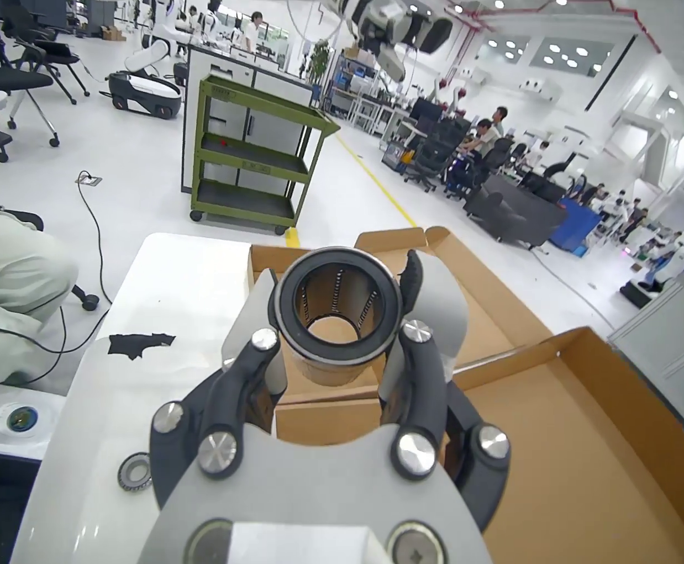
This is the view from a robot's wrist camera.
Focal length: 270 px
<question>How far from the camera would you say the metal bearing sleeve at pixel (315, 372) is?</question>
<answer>10.5 centimeters.</answer>
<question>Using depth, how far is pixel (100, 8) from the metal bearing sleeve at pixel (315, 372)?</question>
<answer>716.6 centimeters.</answer>
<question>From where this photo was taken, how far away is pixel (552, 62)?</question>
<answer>483.4 centimeters.</answer>
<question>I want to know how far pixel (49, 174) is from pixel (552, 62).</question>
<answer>786.3 centimeters.</answer>
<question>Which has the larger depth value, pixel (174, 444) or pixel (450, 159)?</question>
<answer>Pixel (450, 159).</answer>
